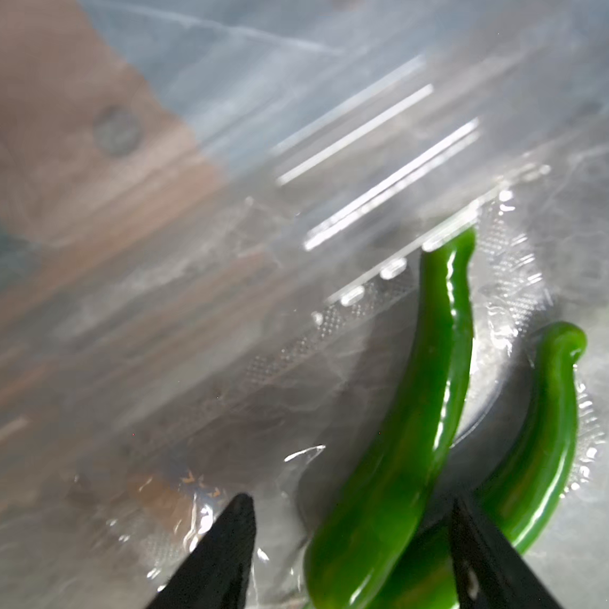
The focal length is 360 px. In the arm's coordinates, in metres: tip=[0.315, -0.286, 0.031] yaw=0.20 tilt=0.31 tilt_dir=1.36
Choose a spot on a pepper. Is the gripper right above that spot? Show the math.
Pepper: at (361, 538)
Spot straight below the gripper: (355, 505)
Gap right in the picture ≈ 0.002 m
Gap up in the picture ≈ -0.007 m
Picture right, in the arm's axes = (cos(yaw), sin(yaw)) = (cos(0.20), sin(0.20)) = (0.980, 0.199)
Picture up, in the arm's axes = (-sin(yaw), cos(yaw)) = (-0.199, 0.980)
Move = gap right * picture right + gap up * picture up = 0.002 * (0.980, 0.199) + (-0.007) * (-0.199, 0.980) = (0.003, -0.006) m
Target = tip + move = (0.315, -0.286) + (0.003, -0.006) = (0.318, -0.292) m
Length of the move = sqrt(0.003^2 + (-0.006)^2) = 0.007 m
Lined up (within 0.02 m)? 0.007 < 0.02, so yes
